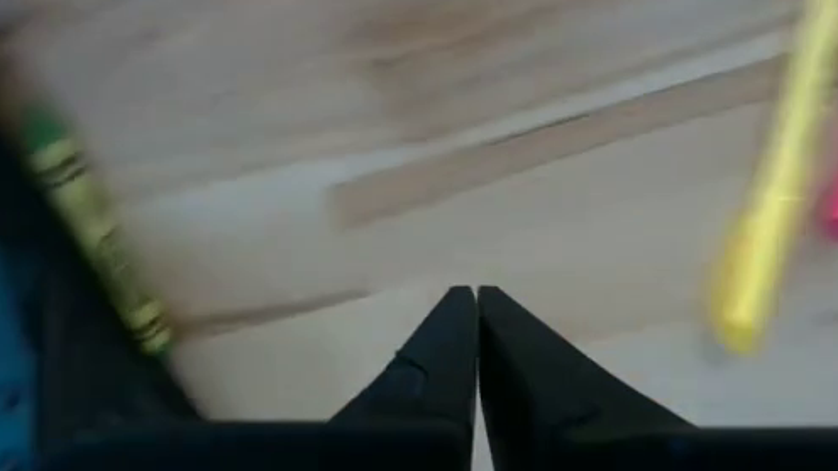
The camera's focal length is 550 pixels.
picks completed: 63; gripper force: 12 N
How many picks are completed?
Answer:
63 picks
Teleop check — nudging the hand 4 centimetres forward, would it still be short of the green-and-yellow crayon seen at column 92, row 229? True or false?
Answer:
true
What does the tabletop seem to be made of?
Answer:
Wood
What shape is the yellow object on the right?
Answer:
Long and thin, like a rod
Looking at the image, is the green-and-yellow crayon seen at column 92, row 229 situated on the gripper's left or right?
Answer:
left
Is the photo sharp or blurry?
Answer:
Blurry
